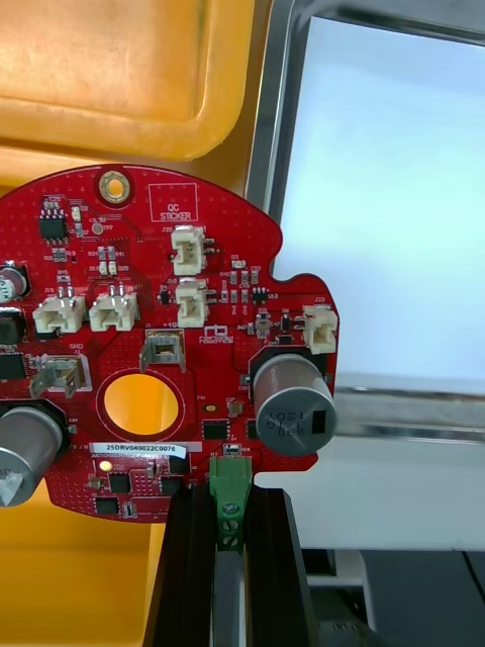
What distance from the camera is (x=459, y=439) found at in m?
0.266

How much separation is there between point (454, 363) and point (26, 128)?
11.42 inches

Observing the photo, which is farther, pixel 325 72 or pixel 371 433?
pixel 371 433

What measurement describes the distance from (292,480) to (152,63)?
29.2cm

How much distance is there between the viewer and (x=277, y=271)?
0.805 feet

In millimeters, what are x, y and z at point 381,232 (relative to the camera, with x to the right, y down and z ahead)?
(91, -50, 243)

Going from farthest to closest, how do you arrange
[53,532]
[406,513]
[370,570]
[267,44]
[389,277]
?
[370,570] → [406,513] → [53,532] → [389,277] → [267,44]

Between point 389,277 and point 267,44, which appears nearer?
point 267,44

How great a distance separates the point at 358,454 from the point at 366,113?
0.770 ft

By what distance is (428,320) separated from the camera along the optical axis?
0.267 m

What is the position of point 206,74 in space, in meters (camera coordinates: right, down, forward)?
(-0.010, -0.092, 0.151)

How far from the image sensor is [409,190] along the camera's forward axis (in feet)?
0.775

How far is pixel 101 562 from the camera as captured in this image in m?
0.300

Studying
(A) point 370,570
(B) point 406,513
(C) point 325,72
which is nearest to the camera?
(C) point 325,72

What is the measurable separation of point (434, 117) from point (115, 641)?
38.5cm

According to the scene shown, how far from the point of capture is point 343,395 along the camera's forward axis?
27.2 centimetres

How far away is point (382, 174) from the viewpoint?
0.232 m

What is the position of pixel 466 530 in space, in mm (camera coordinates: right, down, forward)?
(203, 188, 340)

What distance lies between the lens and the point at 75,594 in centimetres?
28.3

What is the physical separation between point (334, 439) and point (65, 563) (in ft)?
0.735

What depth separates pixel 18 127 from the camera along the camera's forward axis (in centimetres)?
15.3

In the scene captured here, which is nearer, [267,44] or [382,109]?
[267,44]

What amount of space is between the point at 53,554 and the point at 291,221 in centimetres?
30.0
